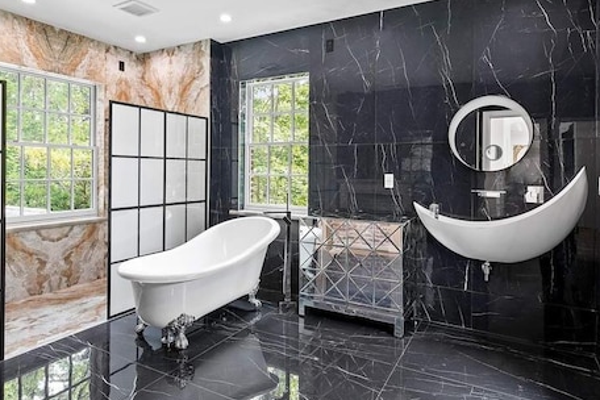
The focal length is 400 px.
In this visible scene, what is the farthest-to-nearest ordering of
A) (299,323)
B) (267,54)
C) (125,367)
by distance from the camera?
(267,54), (299,323), (125,367)

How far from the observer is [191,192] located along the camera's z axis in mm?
4330

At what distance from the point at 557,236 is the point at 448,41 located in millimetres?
1732

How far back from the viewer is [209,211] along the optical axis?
4.56 meters

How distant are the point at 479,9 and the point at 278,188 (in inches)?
99.8

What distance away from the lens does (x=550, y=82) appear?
291cm

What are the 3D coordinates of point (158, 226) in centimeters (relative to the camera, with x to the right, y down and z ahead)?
(-141, 26, 398)

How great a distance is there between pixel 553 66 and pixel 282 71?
243cm

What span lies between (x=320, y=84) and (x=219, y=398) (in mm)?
2813

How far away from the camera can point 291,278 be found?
4146 mm

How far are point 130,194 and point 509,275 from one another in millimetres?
3300

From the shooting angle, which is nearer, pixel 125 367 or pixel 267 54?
pixel 125 367

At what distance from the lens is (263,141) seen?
4.39 metres

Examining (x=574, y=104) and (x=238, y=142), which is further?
(x=238, y=142)

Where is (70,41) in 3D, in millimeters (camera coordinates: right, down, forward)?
(-2476, -1714, 4148)

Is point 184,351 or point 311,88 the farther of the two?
point 311,88

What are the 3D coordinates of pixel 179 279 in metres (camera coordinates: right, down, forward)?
(-0.85, 0.55, 2.85)

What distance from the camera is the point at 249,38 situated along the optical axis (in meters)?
4.29

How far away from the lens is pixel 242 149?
4488 mm

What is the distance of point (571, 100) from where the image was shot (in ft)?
9.40

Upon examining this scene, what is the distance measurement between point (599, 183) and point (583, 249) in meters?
0.52

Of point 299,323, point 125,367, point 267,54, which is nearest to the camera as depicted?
point 125,367

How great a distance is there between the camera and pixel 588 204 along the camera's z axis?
9.40 ft
